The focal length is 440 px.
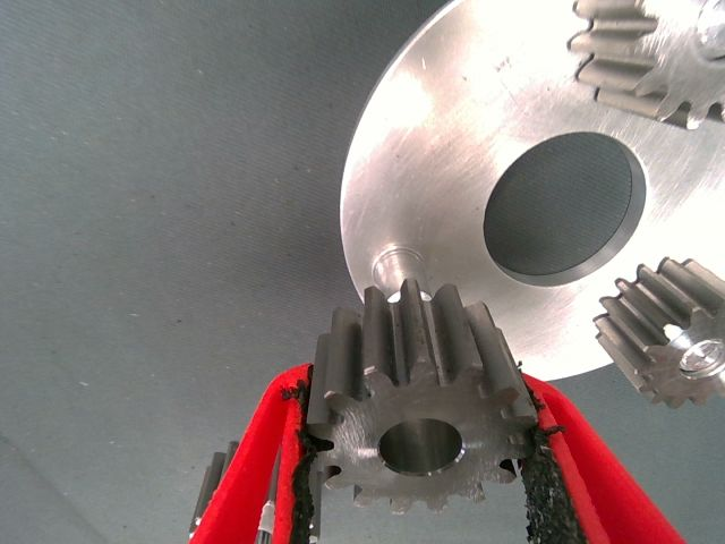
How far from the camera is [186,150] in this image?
12.5 cm

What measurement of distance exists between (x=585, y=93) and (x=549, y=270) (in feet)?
0.199

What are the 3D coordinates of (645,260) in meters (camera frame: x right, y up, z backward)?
(0.093, 0.006, -0.148)

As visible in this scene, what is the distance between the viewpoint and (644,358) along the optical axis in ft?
0.453

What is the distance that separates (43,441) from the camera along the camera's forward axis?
0.585 feet

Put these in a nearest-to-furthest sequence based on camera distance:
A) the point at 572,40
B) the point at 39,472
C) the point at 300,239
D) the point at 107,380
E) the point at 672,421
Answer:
the point at 572,40 < the point at 300,239 < the point at 107,380 < the point at 39,472 < the point at 672,421

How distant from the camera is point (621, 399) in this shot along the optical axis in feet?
0.646

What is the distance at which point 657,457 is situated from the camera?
0.223m

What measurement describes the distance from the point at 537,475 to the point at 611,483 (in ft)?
0.044

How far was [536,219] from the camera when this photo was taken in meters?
0.146

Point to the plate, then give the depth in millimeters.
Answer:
(453,136), 123 millimeters

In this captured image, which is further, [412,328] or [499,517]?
[499,517]

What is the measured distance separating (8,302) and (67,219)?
4.0 centimetres

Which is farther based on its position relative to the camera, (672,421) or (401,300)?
(672,421)

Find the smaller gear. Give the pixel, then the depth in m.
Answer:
(417, 413), 0.074 m

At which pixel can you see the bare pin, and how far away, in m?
(391, 264), 0.137 m

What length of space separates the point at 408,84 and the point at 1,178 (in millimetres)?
117

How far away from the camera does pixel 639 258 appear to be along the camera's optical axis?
0.486 feet

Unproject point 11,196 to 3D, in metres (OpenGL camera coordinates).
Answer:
(-0.104, 0.024, -0.127)

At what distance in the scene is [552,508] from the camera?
2.75 inches
